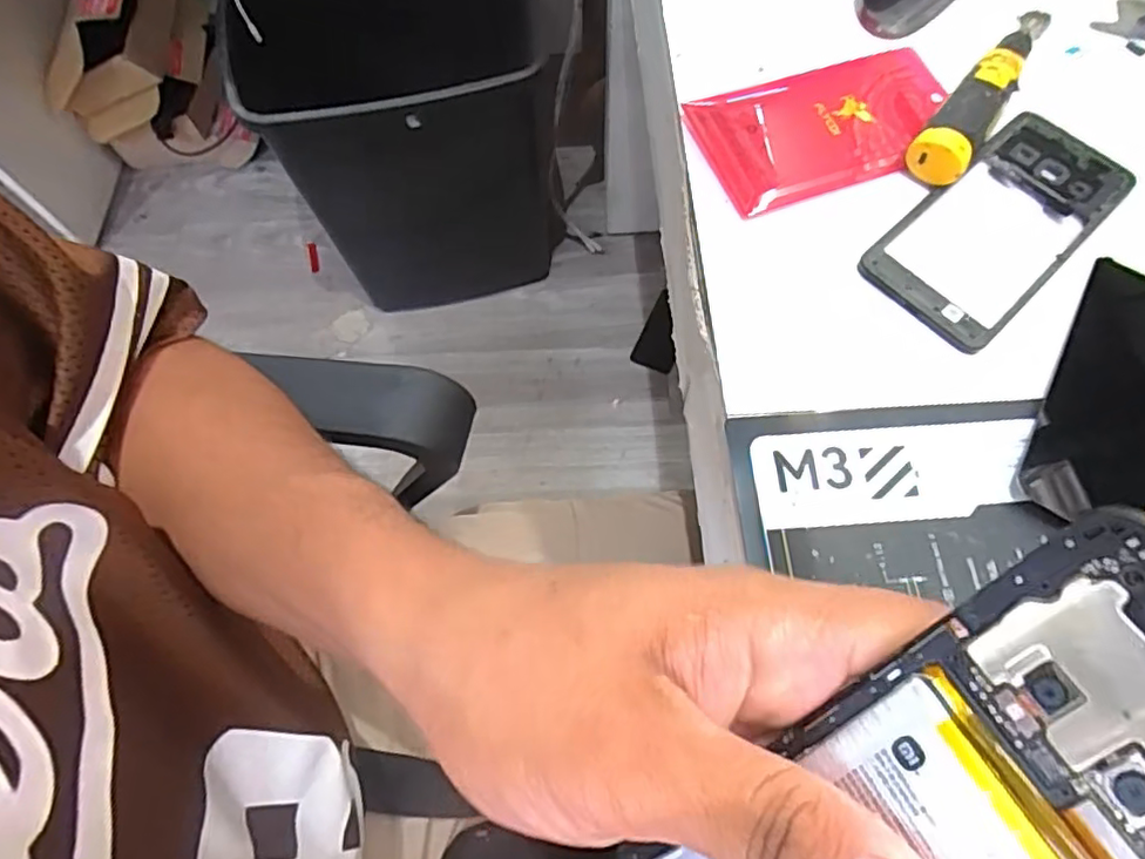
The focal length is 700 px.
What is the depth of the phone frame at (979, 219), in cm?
38.3
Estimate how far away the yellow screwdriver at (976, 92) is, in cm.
41.5
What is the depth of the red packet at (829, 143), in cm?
41.7
